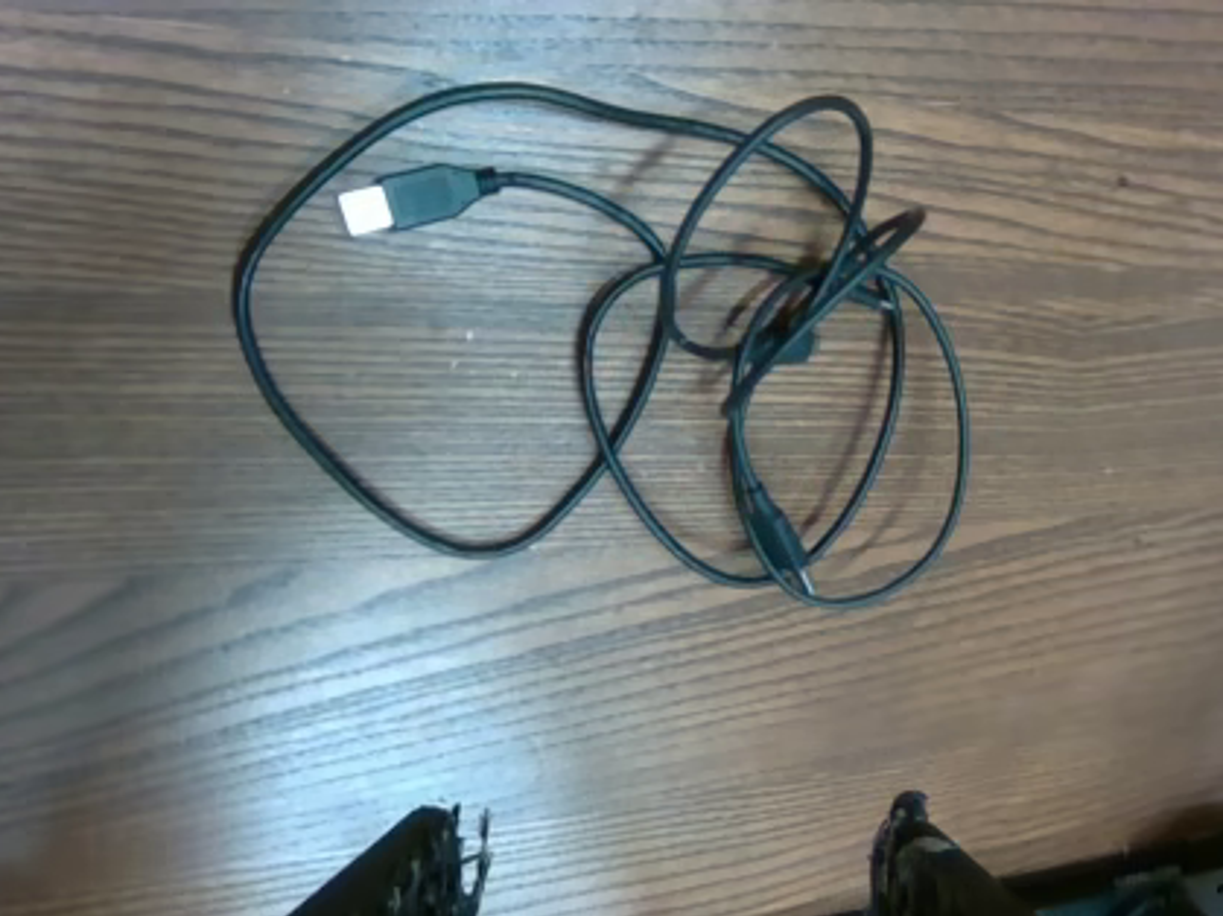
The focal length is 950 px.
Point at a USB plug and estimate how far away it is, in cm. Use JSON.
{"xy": [424, 193], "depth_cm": 28.4}
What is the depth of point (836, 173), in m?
0.334
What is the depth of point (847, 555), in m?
0.395
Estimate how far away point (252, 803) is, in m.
0.348
